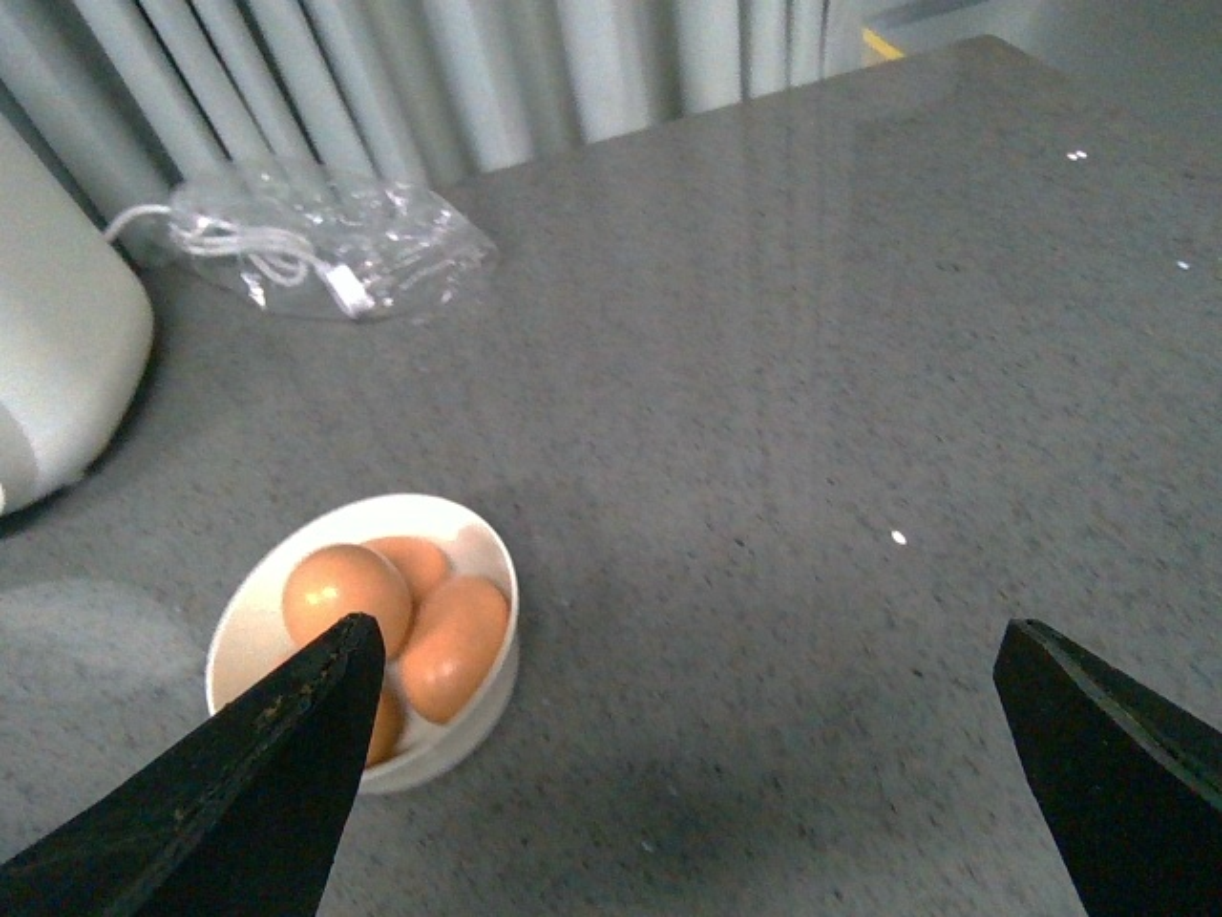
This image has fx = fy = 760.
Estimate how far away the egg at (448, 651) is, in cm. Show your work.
Physical size ≈ 5.4 cm
Opposite edges: (420, 714), (481, 578)
Apparent size = √((481 − 420)² + (714 − 578)²) = 149 px
Depth = focal length × physical size ÷ apparent size = 760 × 5.4 ÷ 149 = 27.5 cm
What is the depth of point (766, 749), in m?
0.270
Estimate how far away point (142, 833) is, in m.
0.063
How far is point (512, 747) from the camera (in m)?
0.287
